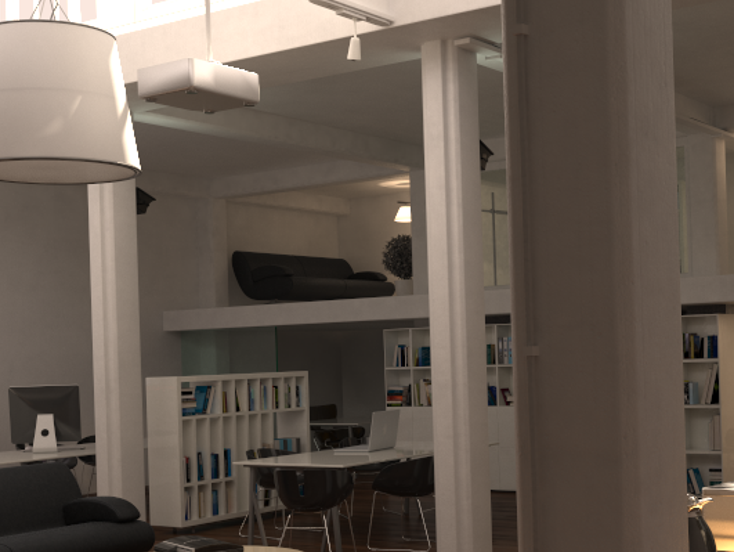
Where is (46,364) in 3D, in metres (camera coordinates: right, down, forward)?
(-5.01, 1.41, 19.78)

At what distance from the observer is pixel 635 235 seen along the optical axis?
347 centimetres

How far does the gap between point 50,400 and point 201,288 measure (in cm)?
615

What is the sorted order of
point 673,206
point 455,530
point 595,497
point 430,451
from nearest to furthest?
point 595,497 < point 673,206 < point 455,530 < point 430,451

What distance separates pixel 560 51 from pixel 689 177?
45.1 ft

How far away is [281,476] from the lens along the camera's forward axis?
39.4ft

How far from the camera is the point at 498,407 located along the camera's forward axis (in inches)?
707

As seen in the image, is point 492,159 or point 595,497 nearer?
point 595,497

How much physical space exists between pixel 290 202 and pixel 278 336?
2.61 meters

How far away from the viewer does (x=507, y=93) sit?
369 cm

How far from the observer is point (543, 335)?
141 inches

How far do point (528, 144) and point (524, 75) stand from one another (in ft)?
0.67

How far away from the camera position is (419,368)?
62.7 feet

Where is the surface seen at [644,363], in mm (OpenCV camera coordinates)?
(801, 250, 3478)

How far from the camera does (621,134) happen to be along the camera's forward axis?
137 inches

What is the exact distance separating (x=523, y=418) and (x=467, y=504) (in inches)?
309

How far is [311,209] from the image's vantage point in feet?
80.6

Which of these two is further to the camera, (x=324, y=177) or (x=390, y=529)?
(x=324, y=177)

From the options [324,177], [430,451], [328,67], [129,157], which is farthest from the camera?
[324,177]

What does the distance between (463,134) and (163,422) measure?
5676 mm

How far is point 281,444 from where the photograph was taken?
1619cm

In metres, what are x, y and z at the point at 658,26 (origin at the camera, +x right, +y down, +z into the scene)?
(0.88, -0.75, 3.68)

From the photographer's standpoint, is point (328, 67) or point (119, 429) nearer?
point (328, 67)
